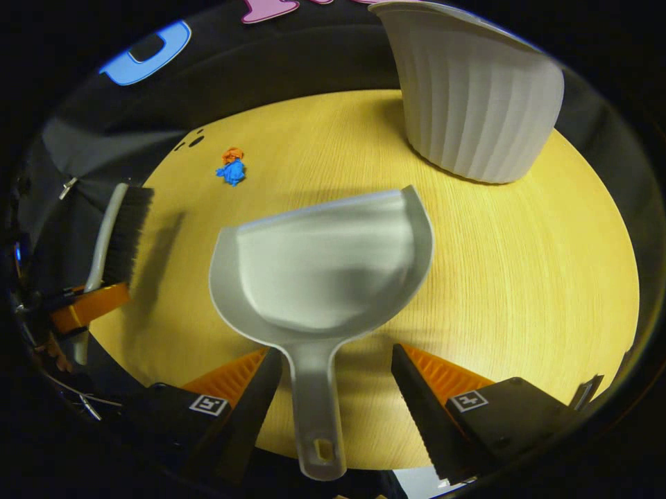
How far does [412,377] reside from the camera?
0.094 m

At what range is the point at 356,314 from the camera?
0.556 ft

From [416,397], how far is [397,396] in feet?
0.233

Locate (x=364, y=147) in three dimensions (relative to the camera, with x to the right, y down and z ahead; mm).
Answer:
(43, -157, 272)

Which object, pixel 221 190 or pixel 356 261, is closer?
pixel 356 261

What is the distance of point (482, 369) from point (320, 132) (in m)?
0.398

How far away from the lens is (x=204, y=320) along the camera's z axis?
0.195 meters

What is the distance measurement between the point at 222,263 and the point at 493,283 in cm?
25.3

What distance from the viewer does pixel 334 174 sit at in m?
0.254

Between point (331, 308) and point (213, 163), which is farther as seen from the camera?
point (213, 163)

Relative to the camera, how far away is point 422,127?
19.4 cm

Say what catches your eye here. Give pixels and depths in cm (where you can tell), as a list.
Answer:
- dustpan (322, 274): 19.1 cm
- white ribbed garbage bin (478, 97)
- orange scrap (232, 154): 30.4 cm

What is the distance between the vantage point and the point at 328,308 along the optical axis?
0.578 feet

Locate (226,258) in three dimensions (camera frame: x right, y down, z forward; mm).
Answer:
(-104, 9, 198)

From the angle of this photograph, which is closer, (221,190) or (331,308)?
(331,308)

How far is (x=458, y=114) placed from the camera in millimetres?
142

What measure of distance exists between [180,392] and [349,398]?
0.429ft

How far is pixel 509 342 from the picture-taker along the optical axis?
13.1cm
